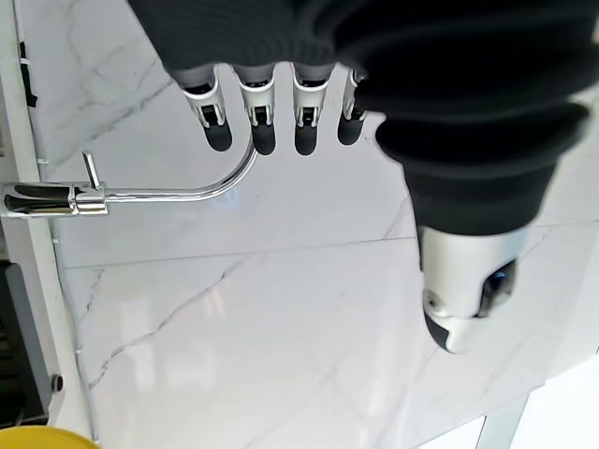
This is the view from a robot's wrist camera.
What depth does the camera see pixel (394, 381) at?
88.7 centimeters.
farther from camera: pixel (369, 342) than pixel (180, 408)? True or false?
True.
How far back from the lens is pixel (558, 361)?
135.7 centimeters.
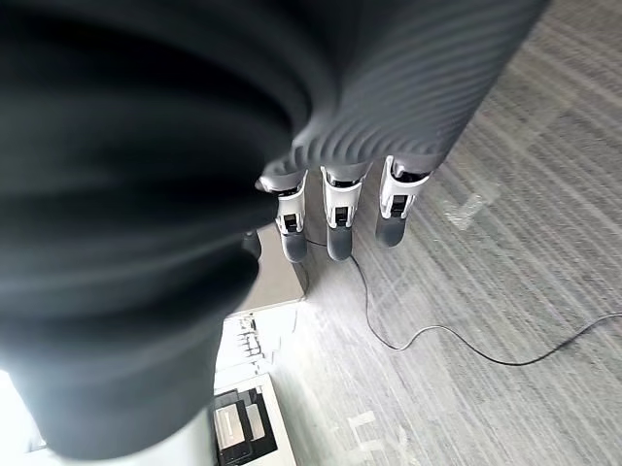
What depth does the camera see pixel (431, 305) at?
76.7 centimeters.
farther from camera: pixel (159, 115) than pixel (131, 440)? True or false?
False.
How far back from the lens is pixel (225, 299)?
7.2 centimeters.
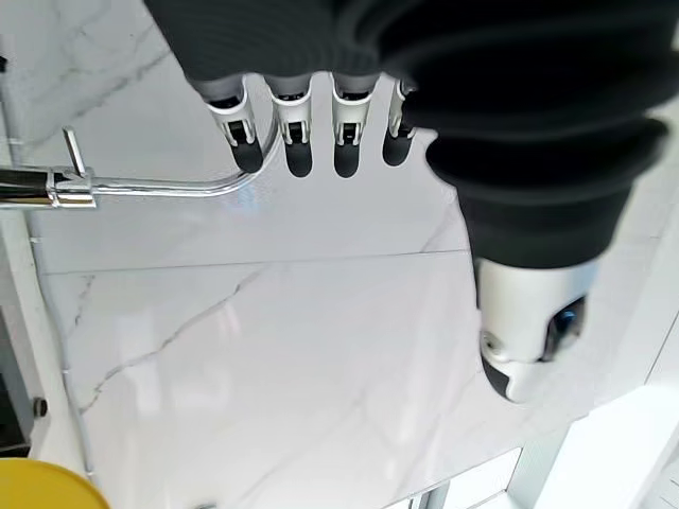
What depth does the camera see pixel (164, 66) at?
43.6 centimeters.
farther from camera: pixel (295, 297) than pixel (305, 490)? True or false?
False.
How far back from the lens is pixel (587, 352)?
123.3 centimeters.
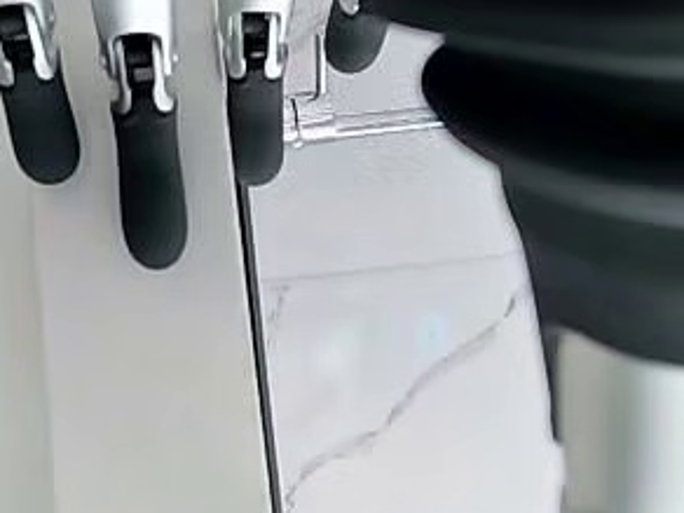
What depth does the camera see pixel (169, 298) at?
18.1 centimeters.
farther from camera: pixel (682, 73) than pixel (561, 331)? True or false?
False.
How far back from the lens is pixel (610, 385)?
9.0 centimeters.
